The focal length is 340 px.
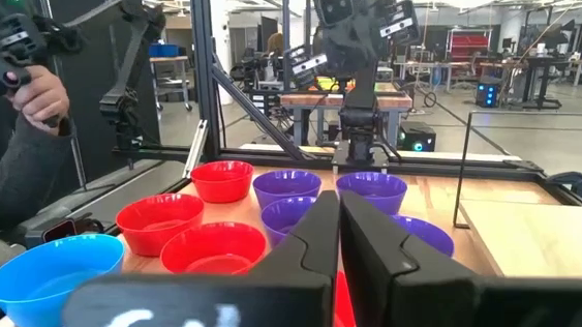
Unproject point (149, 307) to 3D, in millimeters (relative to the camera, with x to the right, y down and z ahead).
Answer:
(-15, 16, 37)

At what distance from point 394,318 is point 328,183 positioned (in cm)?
76.3

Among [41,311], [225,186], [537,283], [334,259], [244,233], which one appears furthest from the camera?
[225,186]

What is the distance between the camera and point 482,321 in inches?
1.44

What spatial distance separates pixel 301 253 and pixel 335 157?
32.76 inches

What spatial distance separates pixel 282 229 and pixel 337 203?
0.518 meters

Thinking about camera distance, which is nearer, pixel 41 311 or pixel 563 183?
pixel 41 311

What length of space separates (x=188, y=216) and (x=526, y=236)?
21.43 inches

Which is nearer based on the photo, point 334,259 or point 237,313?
point 237,313

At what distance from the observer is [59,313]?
1.267 ft

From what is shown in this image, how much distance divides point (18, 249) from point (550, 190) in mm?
1022

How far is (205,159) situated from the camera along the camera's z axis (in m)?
0.994

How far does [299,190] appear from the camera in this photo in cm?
74.0

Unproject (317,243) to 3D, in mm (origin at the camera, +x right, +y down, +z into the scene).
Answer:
(6, 17, 71)

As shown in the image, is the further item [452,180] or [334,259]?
[452,180]

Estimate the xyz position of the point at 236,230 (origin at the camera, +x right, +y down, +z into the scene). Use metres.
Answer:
(-0.083, 0.102, 0.524)

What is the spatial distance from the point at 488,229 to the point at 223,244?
0.397 metres

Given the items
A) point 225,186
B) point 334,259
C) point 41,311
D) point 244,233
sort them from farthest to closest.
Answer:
point 225,186, point 244,233, point 41,311, point 334,259

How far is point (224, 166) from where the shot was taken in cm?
82.2

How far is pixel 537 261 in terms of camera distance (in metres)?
0.402

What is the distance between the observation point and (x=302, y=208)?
0.624 m

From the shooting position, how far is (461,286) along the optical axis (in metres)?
0.040

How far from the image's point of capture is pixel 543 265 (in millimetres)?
395
